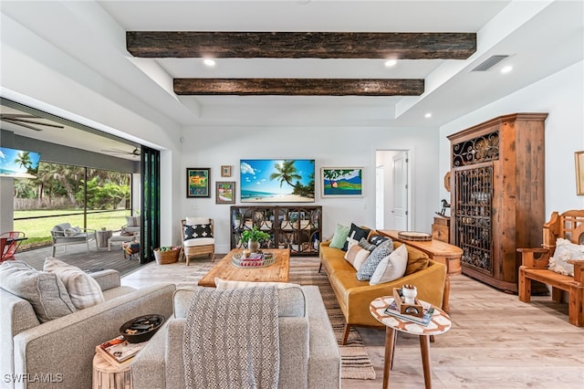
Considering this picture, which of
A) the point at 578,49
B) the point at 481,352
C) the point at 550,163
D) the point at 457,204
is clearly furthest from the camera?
the point at 457,204

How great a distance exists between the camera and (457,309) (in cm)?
263

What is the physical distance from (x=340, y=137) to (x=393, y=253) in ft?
11.1

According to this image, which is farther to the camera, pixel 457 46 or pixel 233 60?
pixel 233 60

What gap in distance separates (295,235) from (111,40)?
12.7 feet

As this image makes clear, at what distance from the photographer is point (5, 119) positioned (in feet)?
8.01

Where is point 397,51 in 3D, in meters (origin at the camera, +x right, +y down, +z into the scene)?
(1.11, -1.50, 2.46)

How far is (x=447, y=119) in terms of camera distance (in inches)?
176

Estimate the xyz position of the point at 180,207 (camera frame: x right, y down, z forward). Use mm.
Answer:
(-2348, 278, 4910)

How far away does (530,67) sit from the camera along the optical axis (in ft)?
8.72

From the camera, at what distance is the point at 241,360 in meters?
1.00

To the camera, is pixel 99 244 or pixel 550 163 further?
pixel 99 244

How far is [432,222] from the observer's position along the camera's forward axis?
493 cm

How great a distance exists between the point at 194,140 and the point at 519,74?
5259 millimetres

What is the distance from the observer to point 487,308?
2635 millimetres

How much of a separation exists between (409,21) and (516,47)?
3.52 ft

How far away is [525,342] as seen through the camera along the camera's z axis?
2.03 metres

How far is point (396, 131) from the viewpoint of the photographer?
16.2ft

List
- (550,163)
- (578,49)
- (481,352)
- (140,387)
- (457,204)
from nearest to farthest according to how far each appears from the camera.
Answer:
(140,387) → (481,352) → (578,49) → (550,163) → (457,204)

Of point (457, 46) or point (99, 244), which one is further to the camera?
point (99, 244)

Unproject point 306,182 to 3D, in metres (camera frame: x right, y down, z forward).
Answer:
(0.30, -0.26, 4.88)

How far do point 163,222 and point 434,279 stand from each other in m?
4.55

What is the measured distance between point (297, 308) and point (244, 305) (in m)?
0.26
